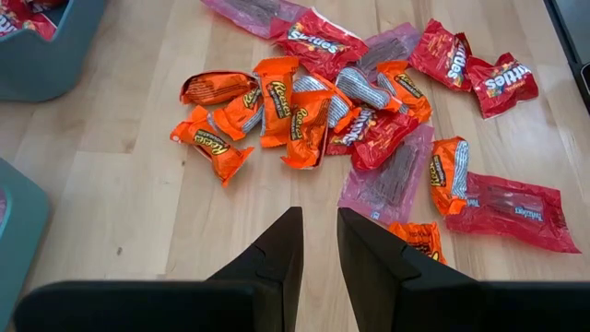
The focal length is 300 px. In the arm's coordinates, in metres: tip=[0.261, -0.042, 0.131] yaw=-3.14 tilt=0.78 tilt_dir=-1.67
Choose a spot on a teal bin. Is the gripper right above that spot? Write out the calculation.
Teal bin: pixel (41, 63)
Where the gripper would land: (292, 265)
Gap right in the image ~ -0.205 m
Gap up in the image ~ 0.144 m
Image right, in the arm's axes = (cos(yaw), sin(yaw)) = (cos(-3.14), sin(-3.14)) = (-1.000, -0.002)
Image up, in the arm's axes = (-sin(yaw), cos(yaw)) = (0.002, -1.000)
Move = gap right * image right + gap up * image up = -0.205 * (-1.000, -0.002) + 0.144 * (0.002, -1.000) = (0.205, -0.144) m
Target = tip + move = (0.261, -0.042) + (0.205, -0.144) = (0.466, -0.186) m
Distance to move = sqrt(0.205**2 + (-0.144)**2) = 0.251 m
Lined up (within 0.02 m)? 0.251 >= 0.02, so no
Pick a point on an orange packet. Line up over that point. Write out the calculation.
Orange packet: pixel (194, 133)
Where the gripper would land: (292, 265)
Gap right in the image ~ -0.086 m
Gap up in the image ~ 0.102 m
Image right, in the arm's axes = (cos(yaw), sin(yaw)) = (cos(-3.14), sin(-3.14)) = (-1.000, -0.002)
Image up, in the arm's axes = (-sin(yaw), cos(yaw)) = (0.002, -1.000)
Move = gap right * image right + gap up * image up = -0.086 * (-1.000, -0.002) + 0.102 * (0.002, -1.000) = (0.086, -0.102) m
Target = tip + move = (0.261, -0.042) + (0.086, -0.102) = (0.347, -0.144) m
Distance to move = sqrt(0.086**2 + (-0.102)**2) = 0.133 m
Already lined up (within 0.02 m)? 0.133 >= 0.02, so no
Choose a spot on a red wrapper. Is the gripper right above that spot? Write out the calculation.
Red wrapper: pixel (504, 86)
Where the gripper would land: (292, 265)
Gap right in the image ~ 0.217 m
Gap up in the image ~ 0.178 m
Image right, in the arm's axes = (cos(yaw), sin(yaw)) = (cos(-3.14), sin(-3.14)) = (-1.000, -0.002)
Image up, in the arm's axes = (-sin(yaw), cos(yaw)) = (0.002, -1.000)
Move = gap right * image right + gap up * image up = 0.217 * (-1.000, -0.002) + 0.178 * (0.002, -1.000) = (-0.217, -0.178) m
Target = tip + move = (0.261, -0.042) + (-0.217, -0.178) = (0.044, -0.220) m
Distance to move = sqrt((-0.217)**2 + (-0.178)**2) = 0.281 m
Lined up (within 0.02 m)? 0.281 >= 0.02, so no
